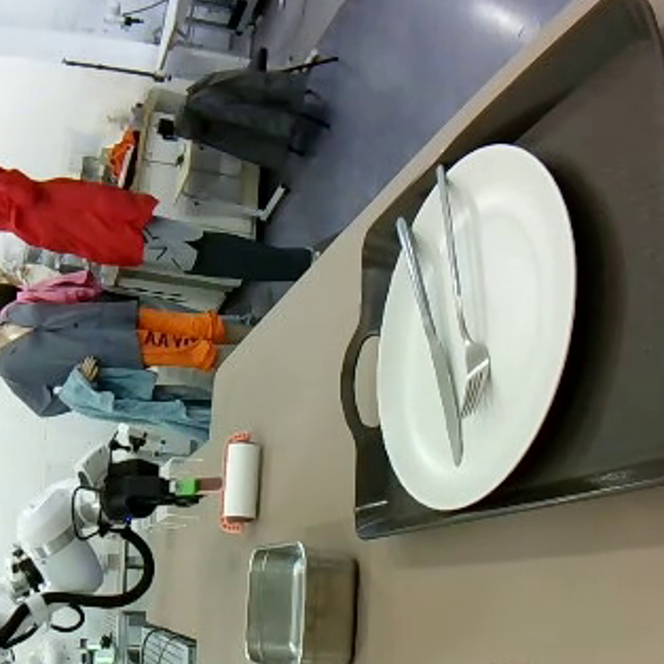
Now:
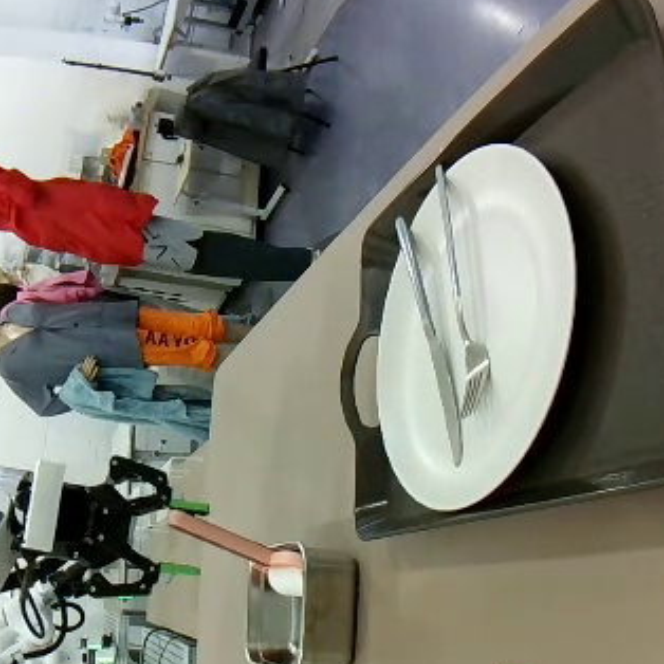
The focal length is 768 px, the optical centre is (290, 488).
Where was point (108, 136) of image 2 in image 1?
[109, 136]
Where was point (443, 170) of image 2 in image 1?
[443, 170]
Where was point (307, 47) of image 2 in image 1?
[307, 48]
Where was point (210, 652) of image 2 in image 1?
[209, 652]
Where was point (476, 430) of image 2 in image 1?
[477, 429]
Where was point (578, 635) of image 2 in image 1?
[577, 635]
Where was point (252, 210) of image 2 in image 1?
[252, 211]
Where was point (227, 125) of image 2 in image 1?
[227, 126]
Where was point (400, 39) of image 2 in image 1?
[400, 39]
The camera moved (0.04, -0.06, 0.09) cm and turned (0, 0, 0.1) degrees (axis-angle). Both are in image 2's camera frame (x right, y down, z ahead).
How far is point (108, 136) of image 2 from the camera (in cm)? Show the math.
In image 1: (109, 136)
Lens distortion: too large to triangulate
Depth by eye: about 466.1 cm
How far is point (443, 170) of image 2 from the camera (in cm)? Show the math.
In image 1: (443, 170)
Lens distortion: too large to triangulate
Depth by eye: about 54.1 cm
